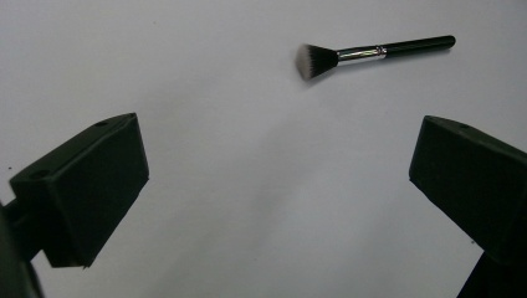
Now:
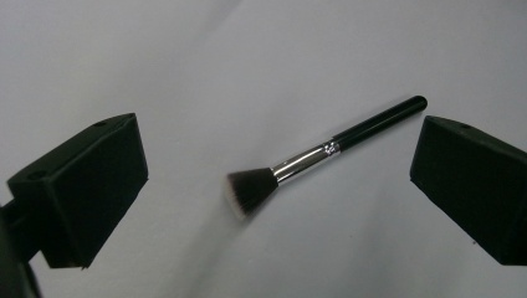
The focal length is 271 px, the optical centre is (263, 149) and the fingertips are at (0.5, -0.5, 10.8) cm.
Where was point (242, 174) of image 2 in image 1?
[318, 48]
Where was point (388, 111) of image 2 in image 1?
[424, 39]
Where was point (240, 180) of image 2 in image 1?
[315, 52]
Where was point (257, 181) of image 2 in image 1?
[326, 58]
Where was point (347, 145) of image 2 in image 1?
[390, 54]
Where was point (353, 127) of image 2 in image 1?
[396, 43]
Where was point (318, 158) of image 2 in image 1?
[368, 54]
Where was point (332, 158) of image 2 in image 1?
[377, 61]
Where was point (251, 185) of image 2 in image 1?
[322, 58]
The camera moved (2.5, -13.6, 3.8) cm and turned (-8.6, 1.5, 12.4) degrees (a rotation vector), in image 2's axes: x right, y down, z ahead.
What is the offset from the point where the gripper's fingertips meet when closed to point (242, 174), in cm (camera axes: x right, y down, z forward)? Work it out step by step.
Match in image 1: (318, 48)
Lens distortion: small
With the camera's turn undone = (318, 48) rotated by (8.6, -1.5, -12.4) degrees = (285, -10)
Parallax in y = -10 - 174 = -184 px
Pixels from centre = -10 - 149 = -159 px
Depth = (focal length · move down - pixels from centre · move ahead) / parallax = (271 · (-13.6) - (-159) · 3.8) / (-184) = (-3685.6 - (-604.2)) / (-184) = -3081.4 / (-184) = 16.7 cm
Right of the camera = (x - centre x) · depth / focal length = (242 - 263) · 16.7 / 271 = -1.3 cm
Down from the camera = (y - centre y) · depth / focal length = (174 - 149) · 16.7 / 271 = 1.5 cm
From the fingertips = (right, down, depth) - fingertips = (-1.3, 1.5, 16.7) - (0.5, -0.5, 10.8) = (-1.8, 2.0, 5.9) cm
Would the fingertips close on that exact spot? no
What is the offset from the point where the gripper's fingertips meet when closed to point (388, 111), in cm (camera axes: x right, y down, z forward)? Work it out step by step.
Match in image 1: (424, 39)
Lens distortion: small
With the camera's turn undone = (424, 39) rotated by (8.6, -1.5, -12.4) degrees = (394, -44)
Parallax in y = -44 - 111 = -155 px
Pixels from centre = -44 - 149 = -193 px
Depth = (focal length · move down - pixels from centre · move ahead) / parallax = (271 · (-13.6) - (-193) · 3.8) / (-155) = (-3685.6 - (-733.4)) / (-155) = -2952.2 / (-155) = 19.0 cm
Right of the camera = (x - centre x) · depth / focal length = (388 - 263) · 19.0 / 271 = 8.8 cm
Down from the camera = (y - centre y) · depth / focal length = (111 - 149) · 19.0 / 271 = -2.7 cm
From the fingertips = (right, down, depth) - fingertips = (8.8, -2.7, 19.0) - (0.5, -0.5, 10.8) = (8.3, -2.2, 8.2) cm
Would the fingertips close on that exact spot? no
